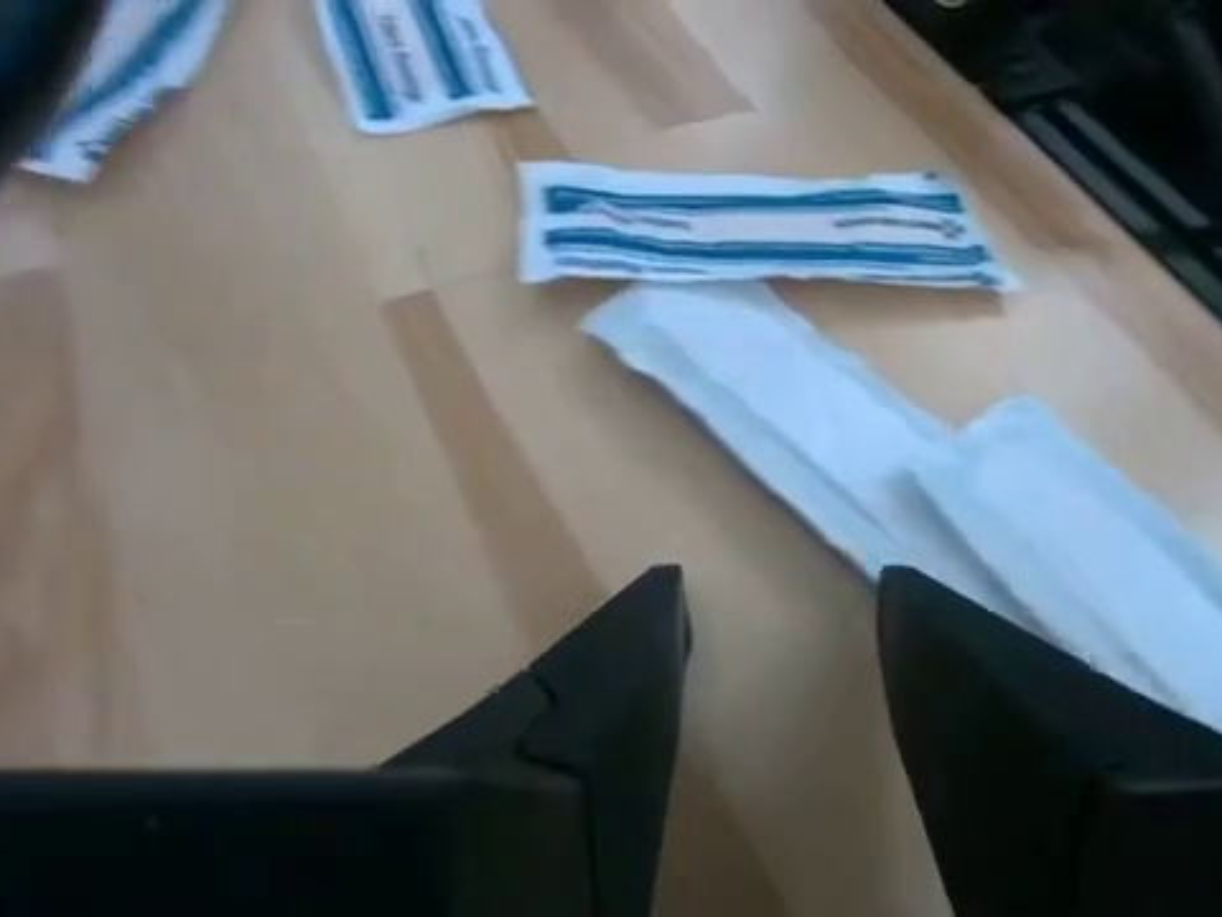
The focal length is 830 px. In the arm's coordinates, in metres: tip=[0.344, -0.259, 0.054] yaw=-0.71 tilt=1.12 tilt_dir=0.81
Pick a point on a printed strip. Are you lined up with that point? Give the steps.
Printed strip: pixel (754, 227)
Spot straight below the gripper: (777, 633)
Error right in the picture ≈ -0.003 m
Error up in the picture ≈ 0.076 m
Picture right, in the arm's axes = (cos(yaw), sin(yaw)) = (cos(-0.71), sin(-0.71)) = (0.758, -0.652)
Picture up, in the arm's axes = (-sin(yaw), cos(yaw)) = (0.652, 0.758)
Move = error right · picture right + error up · picture up = -0.003 · (0.758, -0.652) + 0.076 · (0.652, 0.758) = (0.047, 0.060) m
New position = tip + move = (0.344, -0.259) + (0.047, 0.060) = (0.391, -0.199) m
Length of the move = √(0.047² + 0.060²) = 0.076 m
Lined up (within 0.02 m)? 0.076 ≥ 0.02, so no
